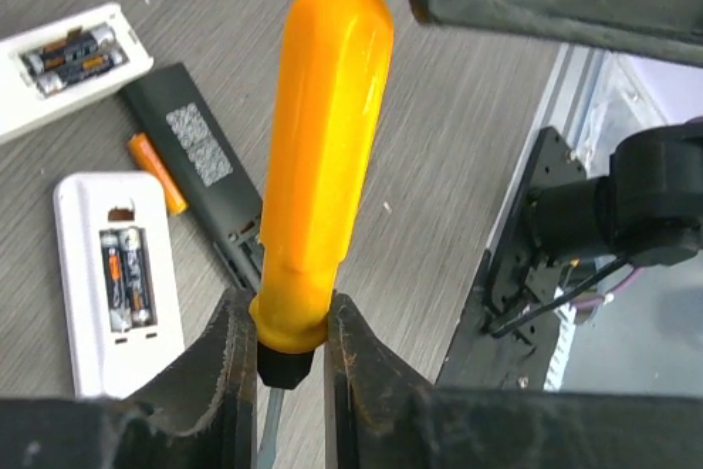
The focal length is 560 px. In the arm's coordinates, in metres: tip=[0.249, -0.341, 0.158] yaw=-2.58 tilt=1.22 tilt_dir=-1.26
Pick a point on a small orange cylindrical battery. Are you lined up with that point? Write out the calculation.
Small orange cylindrical battery: pixel (142, 152)
Going straight down, the gripper lands at: (139, 334)
Gap right in the image ≈ -0.003 m
Gap up in the image ≈ 0.089 m
Image right, in the arm's axes = (cos(yaw), sin(yaw)) = (cos(-2.58), sin(-2.58)) = (-0.846, -0.533)
Image up, in the arm's axes = (-sin(yaw), cos(yaw)) = (0.533, -0.846)
Move = gap right · image right + gap up · image up = -0.003 · (-0.846, -0.533) + 0.089 · (0.533, -0.846) = (0.050, -0.074) m
Goal = tip + move = (0.249, -0.341) + (0.050, -0.074) = (0.299, -0.415) m
Length of the move = √(0.050² + (-0.074)²) = 0.089 m
Lined up (within 0.02 m)? 0.089 ≥ 0.02, so no
